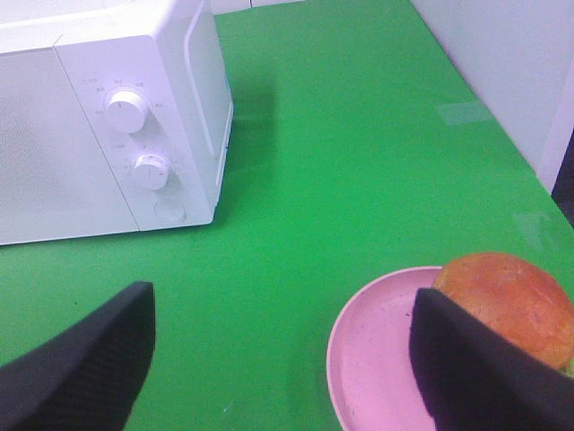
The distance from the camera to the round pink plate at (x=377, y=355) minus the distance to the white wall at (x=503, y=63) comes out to -213 mm.
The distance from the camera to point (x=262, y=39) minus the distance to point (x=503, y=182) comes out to 391 mm.
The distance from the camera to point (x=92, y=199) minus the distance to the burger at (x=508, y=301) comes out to 220 mm.
